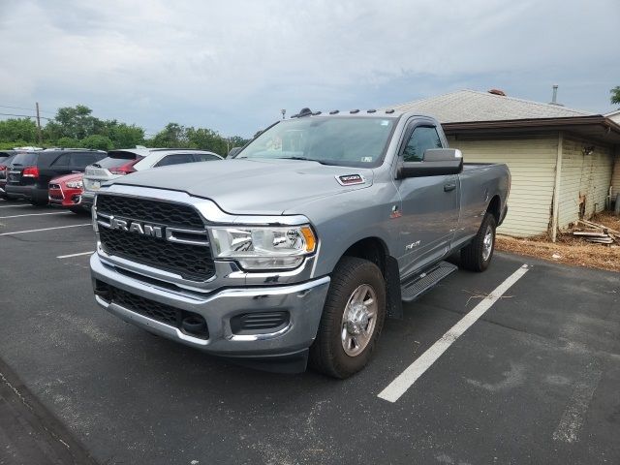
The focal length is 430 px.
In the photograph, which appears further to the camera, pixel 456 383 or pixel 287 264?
pixel 456 383

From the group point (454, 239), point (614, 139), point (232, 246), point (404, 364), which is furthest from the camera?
point (614, 139)

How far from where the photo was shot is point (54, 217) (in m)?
11.3

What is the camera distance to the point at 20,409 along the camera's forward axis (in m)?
2.79

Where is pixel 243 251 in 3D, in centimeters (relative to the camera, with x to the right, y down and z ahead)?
(-38, 11, 246)

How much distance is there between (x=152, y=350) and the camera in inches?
142

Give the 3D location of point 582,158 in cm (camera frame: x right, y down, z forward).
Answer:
(762, -207, 1213)

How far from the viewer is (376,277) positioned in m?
3.23

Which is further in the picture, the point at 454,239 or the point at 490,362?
the point at 454,239

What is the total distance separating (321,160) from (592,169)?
13.1m

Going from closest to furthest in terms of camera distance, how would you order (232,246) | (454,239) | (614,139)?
(232,246), (454,239), (614,139)

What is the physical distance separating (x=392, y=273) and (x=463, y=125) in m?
8.17

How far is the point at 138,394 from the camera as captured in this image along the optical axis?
117 inches

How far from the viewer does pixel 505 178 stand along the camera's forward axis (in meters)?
6.50

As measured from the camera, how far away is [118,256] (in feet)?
10.2

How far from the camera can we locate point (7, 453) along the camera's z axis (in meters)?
2.39

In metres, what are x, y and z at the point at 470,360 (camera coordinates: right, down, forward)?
(1.33, 1.06, 3.59)

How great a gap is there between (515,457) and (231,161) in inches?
120

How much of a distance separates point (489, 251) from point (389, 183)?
374 cm

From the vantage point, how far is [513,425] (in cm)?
273

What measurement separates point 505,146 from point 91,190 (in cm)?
981

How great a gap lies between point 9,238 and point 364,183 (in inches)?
318

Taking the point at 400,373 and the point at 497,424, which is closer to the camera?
the point at 497,424
